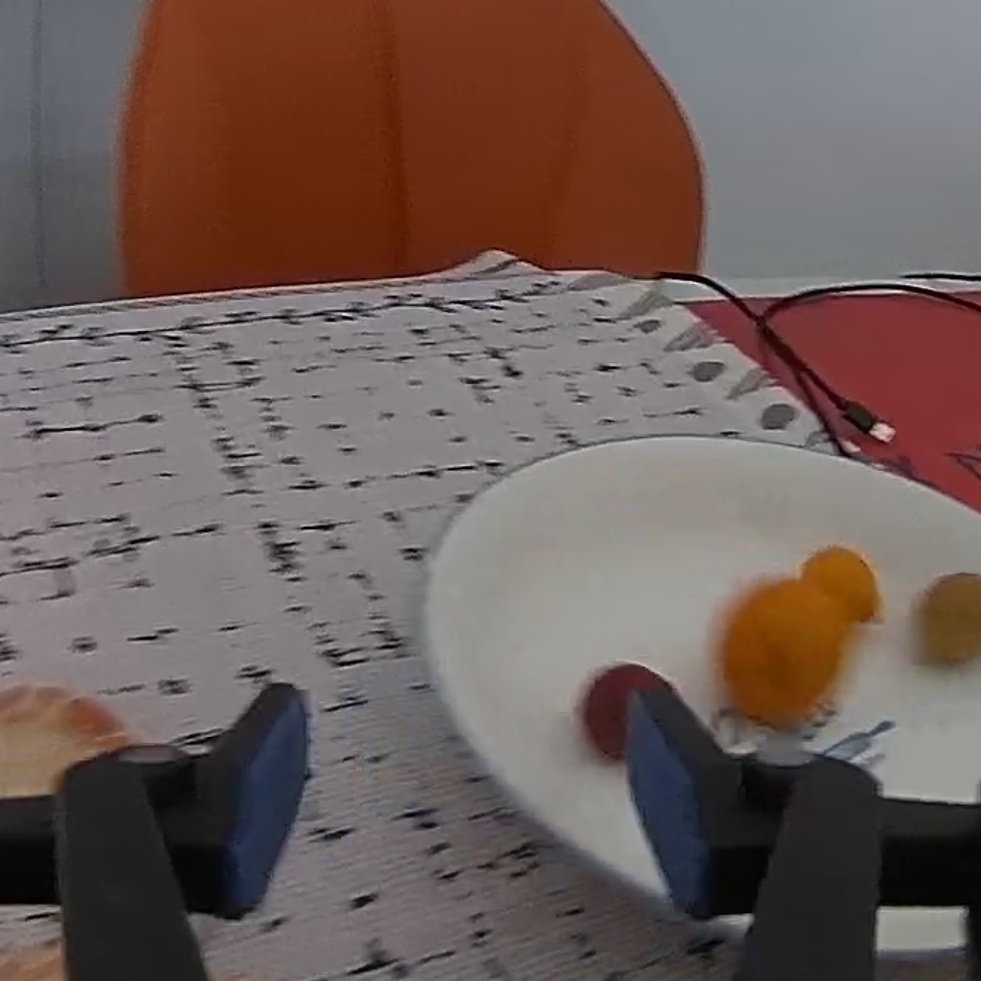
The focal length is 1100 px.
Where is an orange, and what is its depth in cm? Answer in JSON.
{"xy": [781, 637], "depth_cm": 28.1}
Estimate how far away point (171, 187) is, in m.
0.652
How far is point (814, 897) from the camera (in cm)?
7.5
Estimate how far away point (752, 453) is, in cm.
35.7
